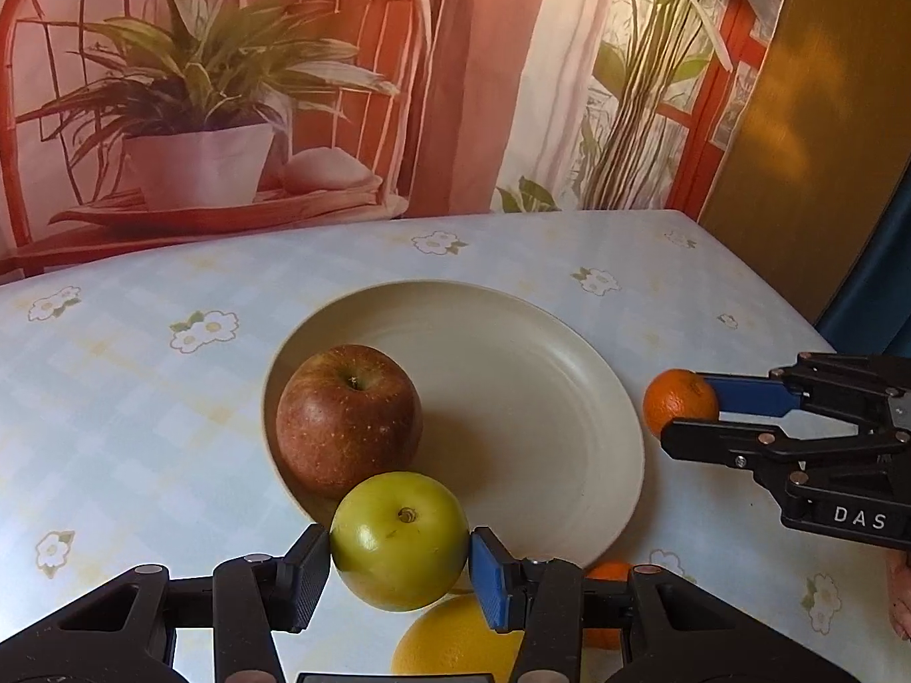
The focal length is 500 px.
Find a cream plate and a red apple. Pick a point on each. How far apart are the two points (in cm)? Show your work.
Cream plate: at (540, 395), depth ≈ 26.2 cm
Red apple: at (348, 415), depth ≈ 18.5 cm
Difference across the image ≈ 9.6 cm
Depth difference = 26.2 − 18.5 = 7.7 cm
Total distance = √(difference across the image² + depth difference²) = √(9.6² + 7.7²) = 12.3 cm
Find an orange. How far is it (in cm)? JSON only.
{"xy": [679, 402], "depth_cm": 19.0}
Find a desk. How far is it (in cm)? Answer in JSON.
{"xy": [74, 395], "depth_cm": 23.6}
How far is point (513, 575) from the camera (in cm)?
10.3
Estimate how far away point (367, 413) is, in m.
0.187
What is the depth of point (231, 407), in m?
0.243
